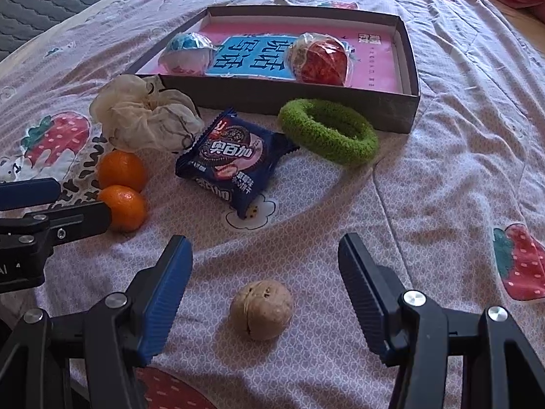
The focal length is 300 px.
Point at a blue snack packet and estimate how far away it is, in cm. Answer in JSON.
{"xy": [233, 158], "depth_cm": 20.3}
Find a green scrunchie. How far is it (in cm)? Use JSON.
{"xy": [339, 139], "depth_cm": 18.5}
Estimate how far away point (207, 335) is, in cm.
14.3
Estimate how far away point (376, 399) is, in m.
0.11
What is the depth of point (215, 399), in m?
0.12
